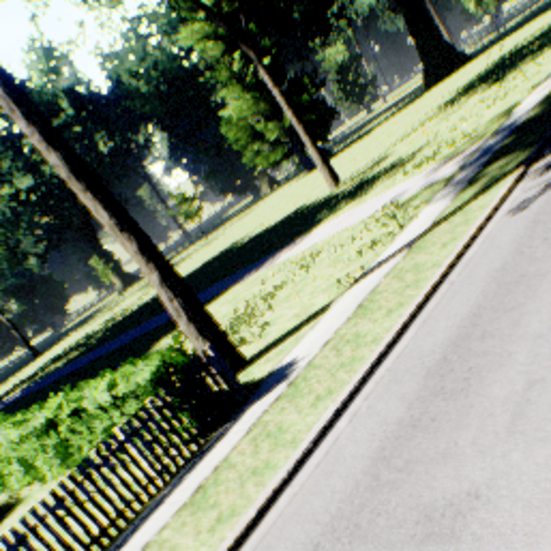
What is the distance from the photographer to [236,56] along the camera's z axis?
217 ft

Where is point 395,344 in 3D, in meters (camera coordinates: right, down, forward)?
(1.97, 1.15, 11.05)

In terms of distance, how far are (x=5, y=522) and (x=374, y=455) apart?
12173 mm

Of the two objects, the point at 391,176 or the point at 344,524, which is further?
the point at 391,176

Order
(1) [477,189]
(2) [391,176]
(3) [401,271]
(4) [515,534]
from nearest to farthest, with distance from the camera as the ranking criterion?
(4) [515,534], (3) [401,271], (1) [477,189], (2) [391,176]

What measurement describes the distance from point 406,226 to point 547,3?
247ft

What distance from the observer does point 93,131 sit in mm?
83191

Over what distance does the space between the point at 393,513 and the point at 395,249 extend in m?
10.8

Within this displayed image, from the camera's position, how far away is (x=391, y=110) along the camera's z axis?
8303 cm

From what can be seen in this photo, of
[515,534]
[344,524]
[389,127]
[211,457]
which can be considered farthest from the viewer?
[389,127]

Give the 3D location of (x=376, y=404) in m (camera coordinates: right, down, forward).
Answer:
(1.40, 1.81, 9.29)

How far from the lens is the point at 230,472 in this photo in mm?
9977

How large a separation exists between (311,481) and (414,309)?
14.4 ft

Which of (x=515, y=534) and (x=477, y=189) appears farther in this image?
(x=477, y=189)

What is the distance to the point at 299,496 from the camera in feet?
26.8

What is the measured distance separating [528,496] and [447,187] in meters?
15.2

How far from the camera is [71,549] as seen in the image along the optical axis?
10.2 metres

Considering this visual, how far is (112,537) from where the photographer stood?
1062cm

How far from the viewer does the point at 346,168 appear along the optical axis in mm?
48756

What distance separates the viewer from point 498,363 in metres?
8.10

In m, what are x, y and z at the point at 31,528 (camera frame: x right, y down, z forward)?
(-3.58, 3.74, 9.93)

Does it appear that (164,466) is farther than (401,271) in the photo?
No

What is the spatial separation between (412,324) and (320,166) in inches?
1194
